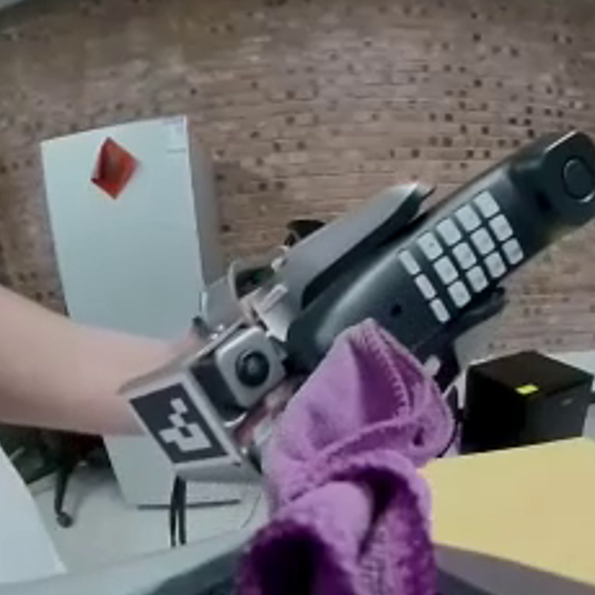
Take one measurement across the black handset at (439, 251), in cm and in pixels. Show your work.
True span ≈ 5.0 cm
Opposite edges: (415, 221), (482, 303)
Apparent span = sqrt((482 - 415)^2 + (303 - 221)^2) = 106 px
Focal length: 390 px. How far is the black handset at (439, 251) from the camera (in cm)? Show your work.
Depth = focal length * true span / apparent span = 390 * 5.0 / 106 = 18.4 cm
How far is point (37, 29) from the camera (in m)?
1.411
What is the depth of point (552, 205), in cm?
16.6
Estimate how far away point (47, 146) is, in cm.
107.2
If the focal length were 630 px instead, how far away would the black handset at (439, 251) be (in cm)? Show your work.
Depth = focal length * true span / apparent span = 630 * 5.0 / 106 = 29.7 cm
